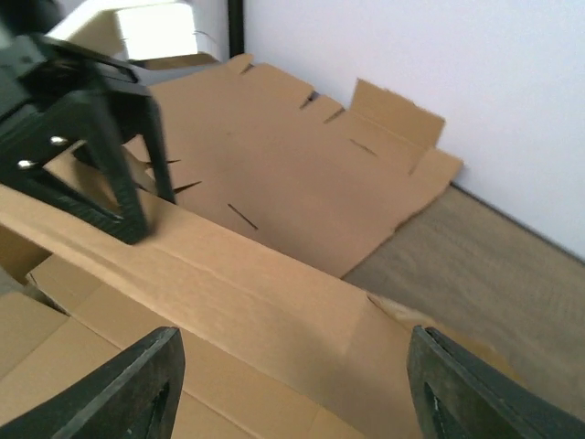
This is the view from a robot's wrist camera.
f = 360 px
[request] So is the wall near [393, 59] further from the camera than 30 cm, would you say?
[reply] yes
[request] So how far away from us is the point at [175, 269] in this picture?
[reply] 19 cm
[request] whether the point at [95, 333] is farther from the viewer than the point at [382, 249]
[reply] no
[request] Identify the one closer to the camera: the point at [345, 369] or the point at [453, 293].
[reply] the point at [345, 369]
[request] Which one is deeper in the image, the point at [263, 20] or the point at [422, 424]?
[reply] the point at [263, 20]
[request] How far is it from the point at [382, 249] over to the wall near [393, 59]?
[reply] 32 cm
